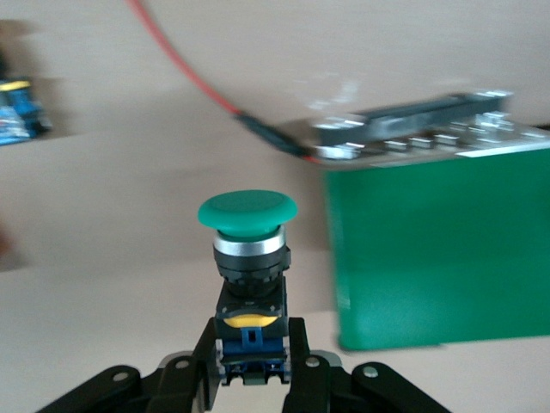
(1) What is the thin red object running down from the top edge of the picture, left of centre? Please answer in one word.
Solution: Wire
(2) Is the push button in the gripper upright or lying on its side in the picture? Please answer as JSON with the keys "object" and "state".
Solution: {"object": "push button", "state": "upright"}
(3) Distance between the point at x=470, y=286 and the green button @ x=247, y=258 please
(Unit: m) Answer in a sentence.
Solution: The Euclidean distance from the point at x=470, y=286 to the green button @ x=247, y=258 measures 0.181 m.
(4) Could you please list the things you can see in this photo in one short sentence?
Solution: A push button held in a black gripper, a green box-like device with metal terminals, a red wire, and part of a blue component at the left edge.
